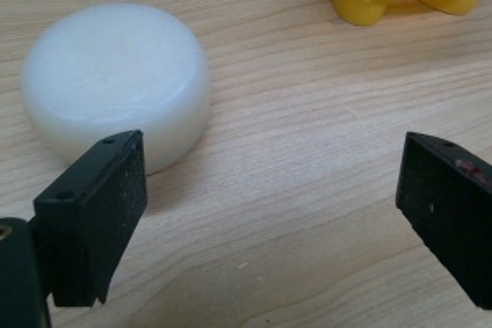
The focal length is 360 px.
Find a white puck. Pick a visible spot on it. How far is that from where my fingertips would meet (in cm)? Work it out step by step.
Where the fingertips would meet: pixel (269, 156), depth ≈ 11.4 cm
White puck: pixel (115, 87), depth ≈ 11.5 cm
Forward = object depth - fingertip depth = 11.5 - 11.4 = 0.1 cm
Right of the fingertips ≈ -5.0 cm
Down from the fingertips ≈ -2.2 cm
Distance = sqrt(forward^2 + right^2 + down^2) = sqrt(0.1^2 + (-5.0)^2 + (-2.2)^2) = 5.5 cm
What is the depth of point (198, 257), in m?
0.12
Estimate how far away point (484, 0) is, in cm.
21.8
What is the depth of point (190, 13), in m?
0.19
